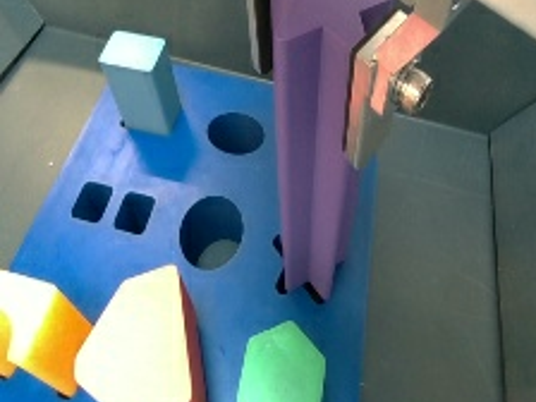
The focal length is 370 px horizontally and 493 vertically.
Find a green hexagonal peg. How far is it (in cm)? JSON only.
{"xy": [283, 372], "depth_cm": 16.6}
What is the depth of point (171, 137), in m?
0.289
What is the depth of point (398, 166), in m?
0.343
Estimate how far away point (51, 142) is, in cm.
34.6
